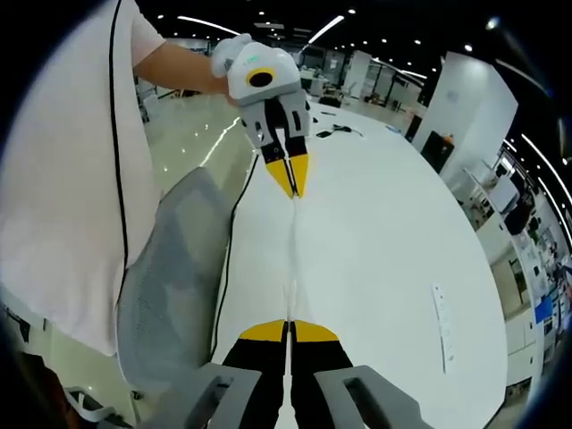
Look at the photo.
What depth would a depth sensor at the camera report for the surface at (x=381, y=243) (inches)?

19.6 inches

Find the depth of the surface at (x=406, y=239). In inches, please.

20.6 inches

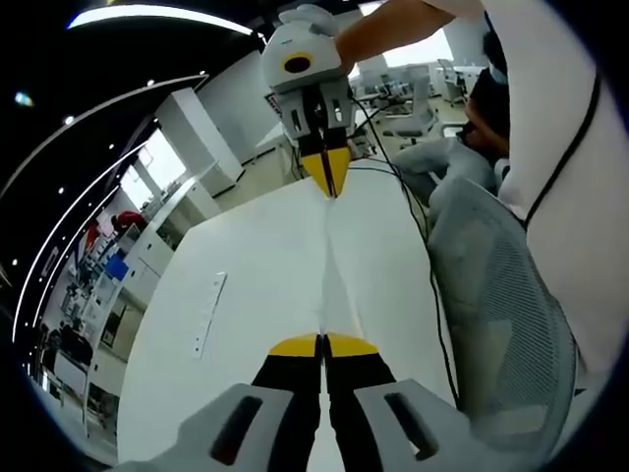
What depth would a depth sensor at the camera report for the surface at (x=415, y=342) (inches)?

11.0 inches

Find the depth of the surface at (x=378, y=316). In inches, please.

13.6 inches

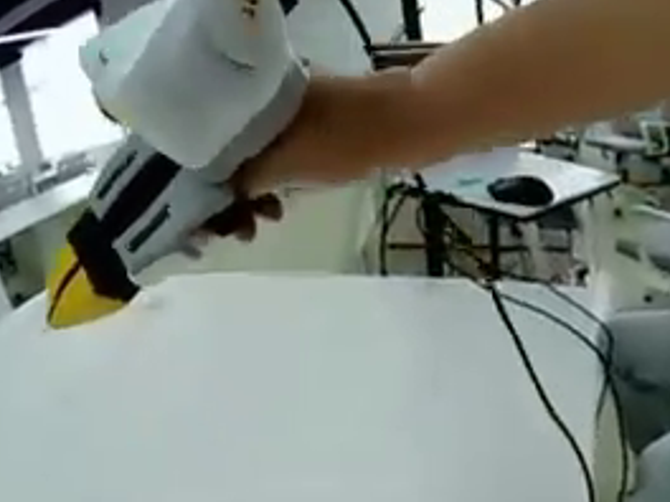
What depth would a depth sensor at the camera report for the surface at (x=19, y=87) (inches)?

212.5 inches

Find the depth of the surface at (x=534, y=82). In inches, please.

8.4 inches

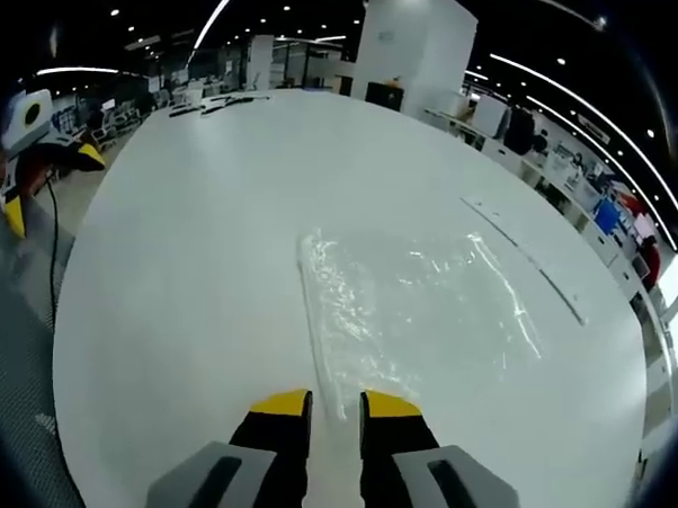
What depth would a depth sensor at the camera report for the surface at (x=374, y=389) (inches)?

5.1 inches

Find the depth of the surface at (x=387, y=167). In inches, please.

15.2 inches

